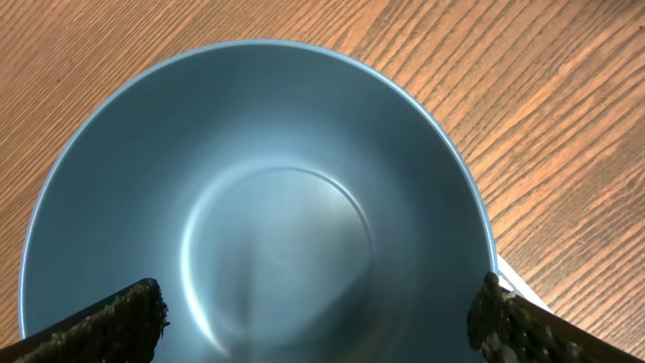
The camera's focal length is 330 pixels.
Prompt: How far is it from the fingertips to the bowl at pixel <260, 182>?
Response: The bowl at pixel <260, 182> lies roughly 9.8 centimetres from the fingertips.

